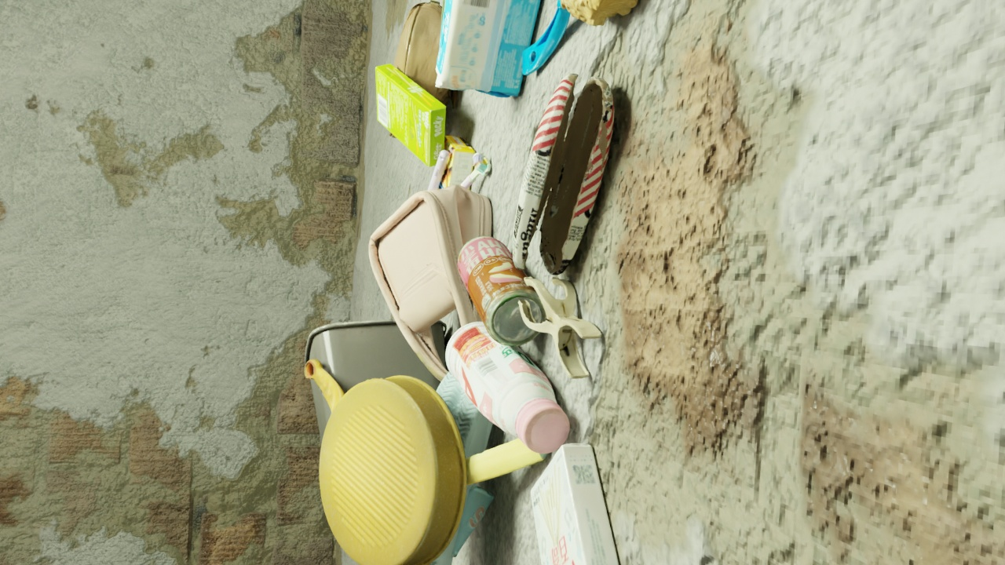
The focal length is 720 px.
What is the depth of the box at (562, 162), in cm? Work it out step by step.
Opposite edges: (598, 77), (548, 273)
Real span ≈ 15.7 cm
Apparent span = √((598 − 548)² + (273 − 77)²) = 202 px
Depth = focal length × real span ÷ apparent span = 720 × 15.7 ÷ 202 = 56.0 cm
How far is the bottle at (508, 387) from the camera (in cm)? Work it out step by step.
Opposite edges: (454, 333), (563, 443)
Real span ≈ 14.0 cm
Apparent span = √((563 − 454)² + (443 − 333)²) = 155 px
Depth = focal length × real span ÷ apparent span = 720 × 14.0 ÷ 155 = 65.0 cm
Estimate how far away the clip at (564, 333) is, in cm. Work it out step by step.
Opposite edges: (519, 301), (586, 377)
Real span ≈ 8.0 cm
Apparent span = √((586 − 519)² + (377 − 301)²) = 101 px
Depth = focal length × real span ÷ apparent span = 720 × 8.0 ÷ 101 = 57.0 cm
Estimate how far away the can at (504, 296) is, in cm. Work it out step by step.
Opposite edges: (471, 239), (529, 341)
Real span ≈ 11.4 cm
Apparent span = √((529 − 471)² + (341 − 239)²) = 117 px
Depth = focal length × real span ÷ apparent span = 720 × 11.4 ÷ 117 = 70.2 cm
